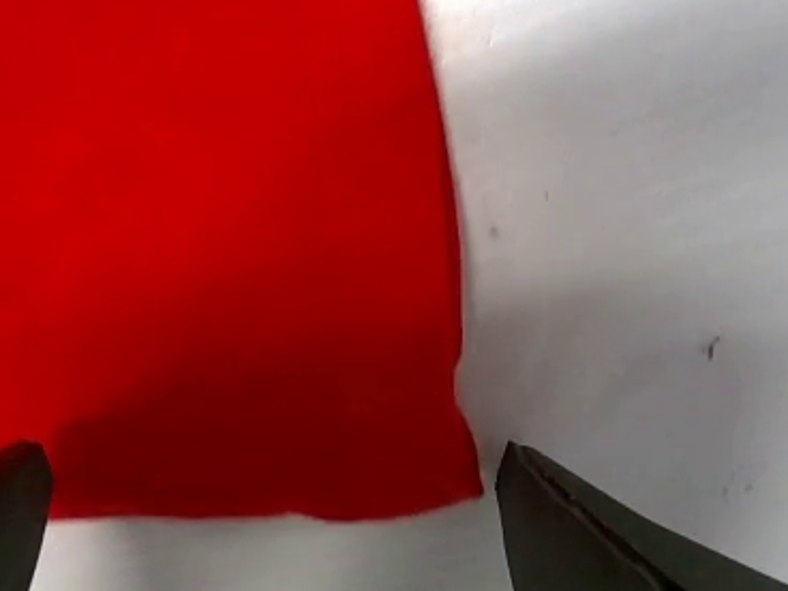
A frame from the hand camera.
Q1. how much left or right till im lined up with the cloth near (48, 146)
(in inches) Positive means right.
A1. -1.4

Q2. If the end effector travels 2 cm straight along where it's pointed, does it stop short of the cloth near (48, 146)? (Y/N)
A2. Y

